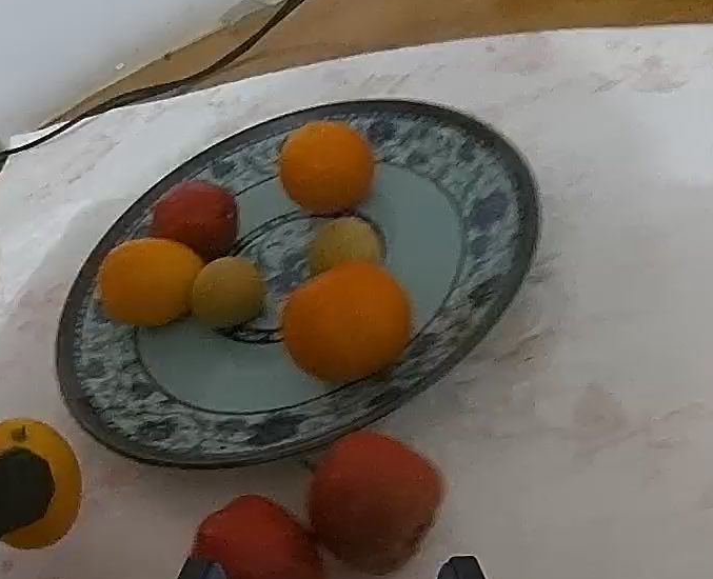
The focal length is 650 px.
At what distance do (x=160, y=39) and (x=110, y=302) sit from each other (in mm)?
361

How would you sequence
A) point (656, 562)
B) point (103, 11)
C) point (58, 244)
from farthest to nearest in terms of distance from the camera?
1. point (103, 11)
2. point (58, 244)
3. point (656, 562)

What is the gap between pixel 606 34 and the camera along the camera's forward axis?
30.8 centimetres

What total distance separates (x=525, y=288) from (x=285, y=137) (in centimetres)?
13.5

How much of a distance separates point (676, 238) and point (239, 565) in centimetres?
16.3

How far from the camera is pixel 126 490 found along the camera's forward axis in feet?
0.614

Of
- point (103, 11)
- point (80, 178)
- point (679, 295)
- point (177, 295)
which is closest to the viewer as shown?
point (679, 295)

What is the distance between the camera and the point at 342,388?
0.182 meters

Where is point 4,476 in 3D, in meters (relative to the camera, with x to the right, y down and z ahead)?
(-0.082, 0.041, 0.131)

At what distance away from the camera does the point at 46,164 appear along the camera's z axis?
0.408 meters

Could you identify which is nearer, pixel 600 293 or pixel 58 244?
pixel 600 293

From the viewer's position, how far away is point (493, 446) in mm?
163

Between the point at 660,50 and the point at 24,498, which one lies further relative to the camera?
the point at 660,50

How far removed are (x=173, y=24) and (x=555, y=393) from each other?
458 mm

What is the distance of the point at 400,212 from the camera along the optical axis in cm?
23.5

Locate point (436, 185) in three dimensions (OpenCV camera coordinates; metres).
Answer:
(0.029, -0.039, 0.238)

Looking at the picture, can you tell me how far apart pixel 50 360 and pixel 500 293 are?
18.4cm

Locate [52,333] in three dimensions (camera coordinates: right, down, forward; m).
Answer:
(-0.132, 0.015, 0.261)

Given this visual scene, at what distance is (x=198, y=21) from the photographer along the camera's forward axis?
19.69 inches

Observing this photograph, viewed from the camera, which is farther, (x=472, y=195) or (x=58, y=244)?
(x=58, y=244)

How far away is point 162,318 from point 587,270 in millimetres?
142

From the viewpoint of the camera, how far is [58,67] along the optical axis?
481 millimetres

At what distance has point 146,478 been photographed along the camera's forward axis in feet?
0.618
